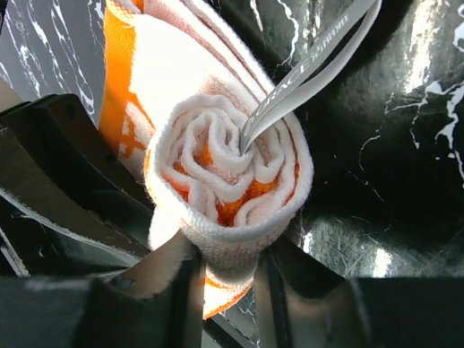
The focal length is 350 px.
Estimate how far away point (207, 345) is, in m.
0.295
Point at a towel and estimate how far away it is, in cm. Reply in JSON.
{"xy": [185, 83], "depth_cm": 13.1}
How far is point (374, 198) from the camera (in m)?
0.112
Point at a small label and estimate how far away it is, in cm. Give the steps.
Pixel: (293, 92)
Opposite edges: (299, 61), (325, 84)
Apparent size = sqrt((325 - 299)**2 + (84 - 61)**2) = 35 px
True size ~ 1.0 cm
Depth = focal length * true size / apparent size = 350 * 1.0 / 35 = 10.0 cm
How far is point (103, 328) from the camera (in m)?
0.041
